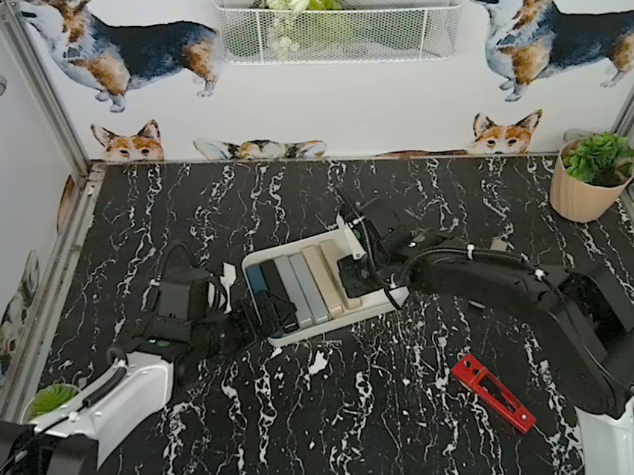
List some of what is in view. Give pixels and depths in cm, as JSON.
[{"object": "red tool", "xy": [468, 370], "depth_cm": 91.3}, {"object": "potted green plant", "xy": [592, 172], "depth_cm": 103.2}]
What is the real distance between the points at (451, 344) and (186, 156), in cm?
71.6
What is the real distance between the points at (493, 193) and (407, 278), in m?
0.547
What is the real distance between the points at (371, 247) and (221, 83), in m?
0.546
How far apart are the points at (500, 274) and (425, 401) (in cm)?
37.1
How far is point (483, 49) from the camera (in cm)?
108.3
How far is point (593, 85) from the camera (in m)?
1.149
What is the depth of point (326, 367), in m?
0.934
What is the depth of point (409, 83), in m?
1.131
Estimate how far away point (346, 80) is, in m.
1.129
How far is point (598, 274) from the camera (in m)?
0.554
